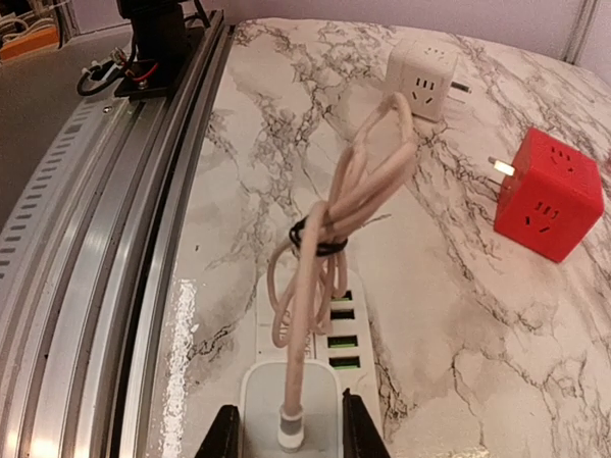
Would moving the gripper 40 mm in its pointing direction leave it still before the long white power strip at [347, 349]?
yep

For the plug at [551, 203], give the up-or-down offset from the gripper's boresight in the wrist image.
up 36 mm

The plug at [551, 203]: how far in front of the fingers, along the direction the hand points?
100 mm

Is the gripper more to the left than the plug at [551, 203] is?
yep

Which way is the long white power strip at [347, 349] from the gripper, left or right?
right

